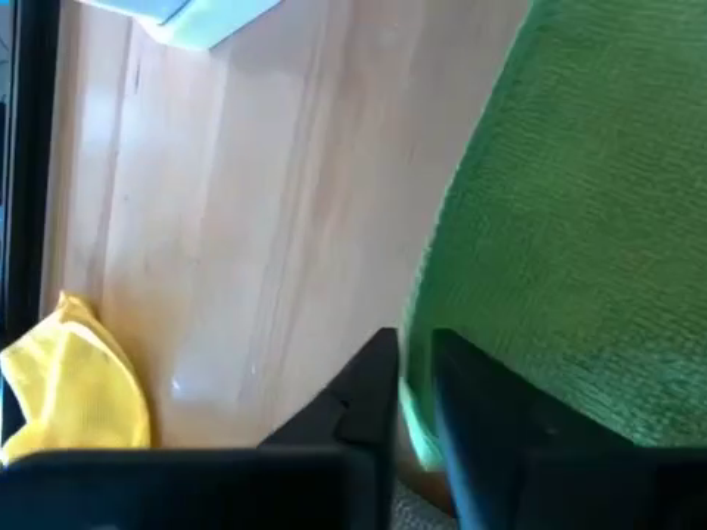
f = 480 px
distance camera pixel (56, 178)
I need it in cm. It's 32.4 cm away.
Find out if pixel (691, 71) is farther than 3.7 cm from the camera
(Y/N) Y
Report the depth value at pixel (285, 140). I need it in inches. The depth is 7.0 in.
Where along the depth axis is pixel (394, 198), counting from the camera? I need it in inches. The depth is 5.8 in.
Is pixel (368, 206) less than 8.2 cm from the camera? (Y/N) N
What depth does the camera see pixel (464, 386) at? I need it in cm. That's 7.7 cm.
